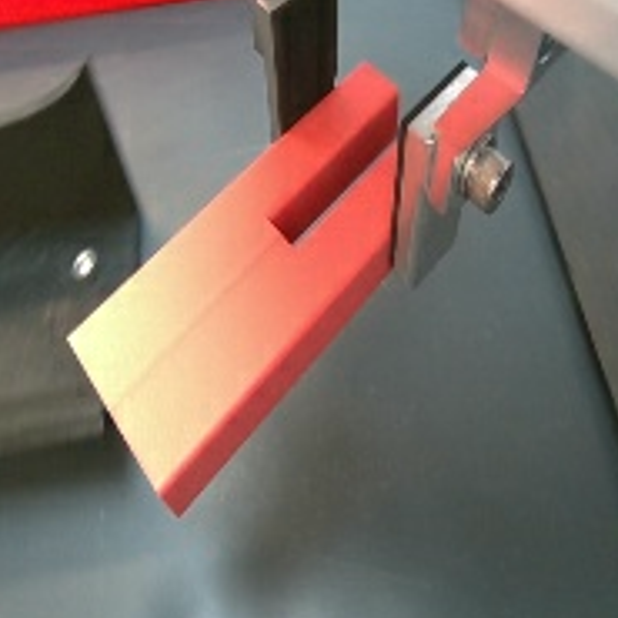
Please report the distance between the lens and the point at (148, 25).
A: 17.6 cm
B: 33.8 cm

B: 33.8 cm

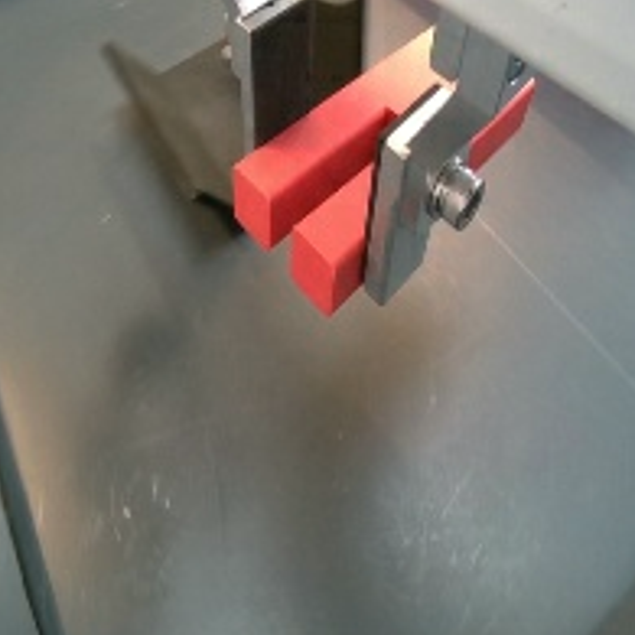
Please report the distance between the lens and the point at (14, 411).
A: 23.5 cm
B: 13.3 cm
C: 7.5 cm

A: 23.5 cm

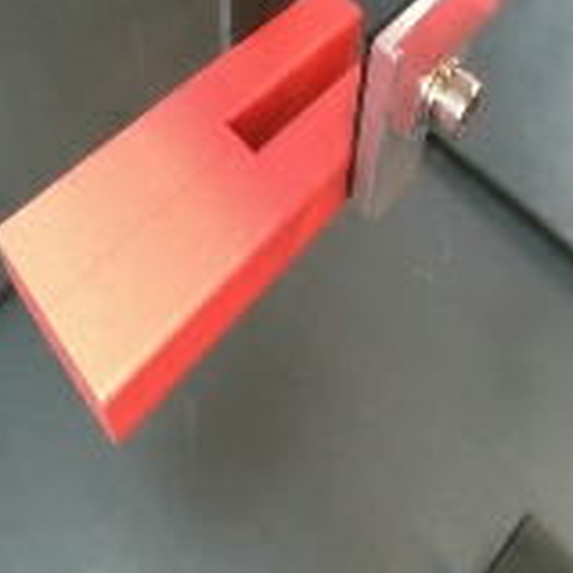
Please report the distance between the lens and the point at (542, 73).
A: 16.7 cm
B: 9.8 cm
C: 28.4 cm

C: 28.4 cm

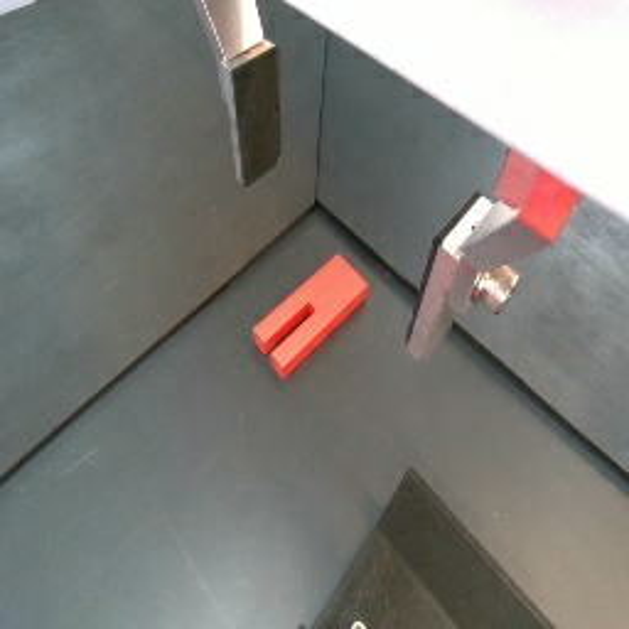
Please report the distance between the lens and the point at (224, 116).
A: 19.0 cm
B: 35.2 cm

B: 35.2 cm

